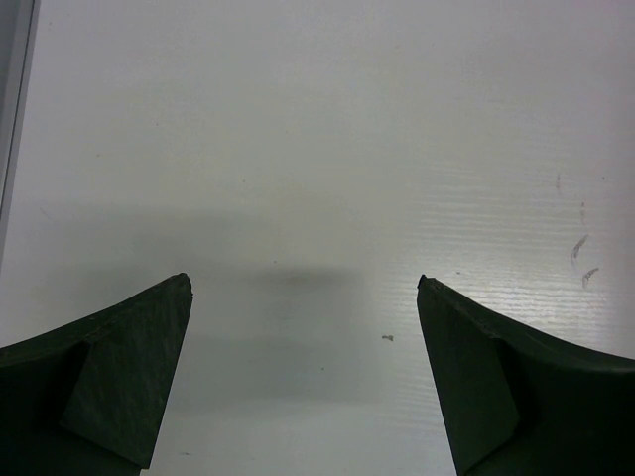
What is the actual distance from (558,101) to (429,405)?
0.653 feet

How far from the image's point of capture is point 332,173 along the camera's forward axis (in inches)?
9.35

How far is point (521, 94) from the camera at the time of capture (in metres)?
0.24

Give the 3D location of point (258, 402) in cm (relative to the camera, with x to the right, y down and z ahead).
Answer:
(-3.6, 9.5, 22.4)

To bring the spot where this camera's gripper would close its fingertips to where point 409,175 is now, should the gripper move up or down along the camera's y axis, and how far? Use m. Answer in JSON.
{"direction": "up", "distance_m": 0.057}

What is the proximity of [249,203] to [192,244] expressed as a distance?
42mm

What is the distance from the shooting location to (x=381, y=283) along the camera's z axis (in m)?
0.23

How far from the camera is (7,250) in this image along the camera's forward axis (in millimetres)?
240

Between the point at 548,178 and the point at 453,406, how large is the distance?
178 millimetres

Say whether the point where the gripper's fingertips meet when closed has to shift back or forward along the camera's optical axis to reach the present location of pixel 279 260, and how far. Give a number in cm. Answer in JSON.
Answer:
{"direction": "forward", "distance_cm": 8.4}

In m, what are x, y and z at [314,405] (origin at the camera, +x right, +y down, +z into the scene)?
(-0.004, 0.096, 0.223)

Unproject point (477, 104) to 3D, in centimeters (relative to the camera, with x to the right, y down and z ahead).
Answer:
(9.7, -8.3, 23.9)

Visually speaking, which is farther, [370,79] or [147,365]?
[370,79]

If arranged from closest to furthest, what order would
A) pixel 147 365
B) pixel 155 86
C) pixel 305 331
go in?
pixel 147 365, pixel 305 331, pixel 155 86

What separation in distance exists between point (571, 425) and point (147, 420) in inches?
4.15

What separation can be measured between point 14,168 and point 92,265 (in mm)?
84

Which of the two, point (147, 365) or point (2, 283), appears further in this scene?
point (2, 283)

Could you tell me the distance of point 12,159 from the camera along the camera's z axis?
0.25 meters

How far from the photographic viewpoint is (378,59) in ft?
0.80

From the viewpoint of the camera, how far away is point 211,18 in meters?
0.25

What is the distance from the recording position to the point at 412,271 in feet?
0.75

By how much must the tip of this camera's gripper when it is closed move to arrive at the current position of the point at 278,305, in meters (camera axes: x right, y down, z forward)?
(-0.019, 0.021, 0.081)

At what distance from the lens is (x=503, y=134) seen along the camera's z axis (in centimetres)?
23.6

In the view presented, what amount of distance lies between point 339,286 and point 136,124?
164 millimetres

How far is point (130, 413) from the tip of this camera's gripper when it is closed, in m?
0.07

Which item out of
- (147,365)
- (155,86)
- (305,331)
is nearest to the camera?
(147,365)

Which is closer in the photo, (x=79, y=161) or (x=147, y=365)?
(x=147, y=365)
